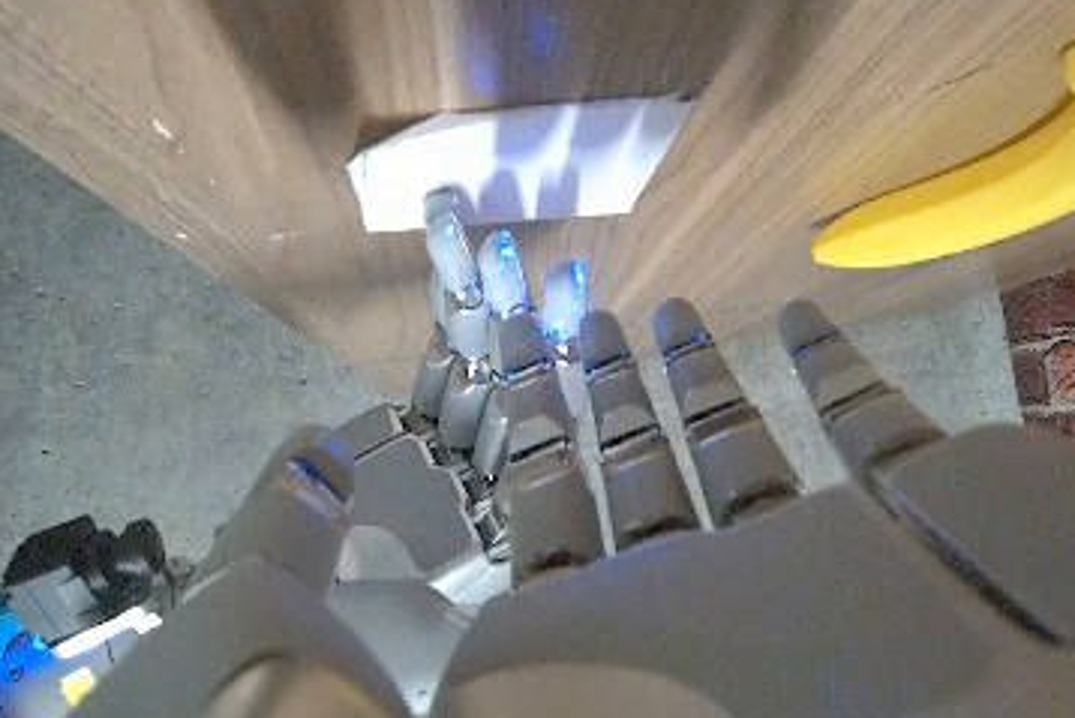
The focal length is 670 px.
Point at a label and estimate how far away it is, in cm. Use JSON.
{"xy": [514, 163], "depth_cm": 23.0}
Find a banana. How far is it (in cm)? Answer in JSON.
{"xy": [1007, 178], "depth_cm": 27.6}
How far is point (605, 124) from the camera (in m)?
0.214
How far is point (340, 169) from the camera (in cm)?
21.5
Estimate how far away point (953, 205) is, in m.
0.301
